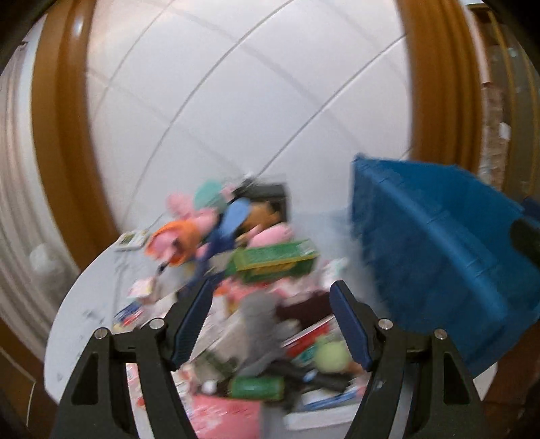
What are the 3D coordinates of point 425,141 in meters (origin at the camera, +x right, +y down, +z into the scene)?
(0.665, -0.369, 0.638)

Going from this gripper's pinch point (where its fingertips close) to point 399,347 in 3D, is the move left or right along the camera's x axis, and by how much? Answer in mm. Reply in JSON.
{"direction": "right", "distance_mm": 47}

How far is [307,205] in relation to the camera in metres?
0.90

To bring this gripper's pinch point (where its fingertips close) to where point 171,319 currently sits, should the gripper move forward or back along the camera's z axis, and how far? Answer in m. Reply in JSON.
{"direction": "back", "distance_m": 0.054}

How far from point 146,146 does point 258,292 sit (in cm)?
76.7

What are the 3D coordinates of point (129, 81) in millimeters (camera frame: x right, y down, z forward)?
(-592, -625, 561)

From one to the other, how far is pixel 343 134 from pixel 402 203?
1.898 feet

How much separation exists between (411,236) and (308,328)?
0.779 ft

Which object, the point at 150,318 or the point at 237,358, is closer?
the point at 237,358

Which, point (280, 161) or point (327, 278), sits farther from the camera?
point (280, 161)

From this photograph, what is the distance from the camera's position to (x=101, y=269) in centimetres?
61.9

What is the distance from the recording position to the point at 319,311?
1.118ft

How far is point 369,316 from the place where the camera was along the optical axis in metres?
0.08

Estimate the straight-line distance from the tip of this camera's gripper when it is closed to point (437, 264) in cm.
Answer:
22.0

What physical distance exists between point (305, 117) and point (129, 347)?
82.8 cm

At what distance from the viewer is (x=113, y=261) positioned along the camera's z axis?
0.66m

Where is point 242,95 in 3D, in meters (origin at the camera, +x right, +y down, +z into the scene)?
(-0.098, -0.497, 0.659)

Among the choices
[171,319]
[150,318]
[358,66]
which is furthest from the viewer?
[358,66]

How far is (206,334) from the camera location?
1.058ft

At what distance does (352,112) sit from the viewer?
27.33 inches

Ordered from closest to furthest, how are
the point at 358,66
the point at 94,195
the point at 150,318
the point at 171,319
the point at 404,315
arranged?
the point at 171,319 → the point at 404,315 → the point at 150,318 → the point at 358,66 → the point at 94,195

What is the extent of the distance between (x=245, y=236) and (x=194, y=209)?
6.92 inches

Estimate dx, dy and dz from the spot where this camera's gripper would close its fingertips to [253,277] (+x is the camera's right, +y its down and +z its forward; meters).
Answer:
(-0.027, 0.058, 0.252)

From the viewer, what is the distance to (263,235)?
448 millimetres

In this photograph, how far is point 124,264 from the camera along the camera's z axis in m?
0.65

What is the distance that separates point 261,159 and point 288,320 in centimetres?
62.6

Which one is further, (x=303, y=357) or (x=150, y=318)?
(x=150, y=318)
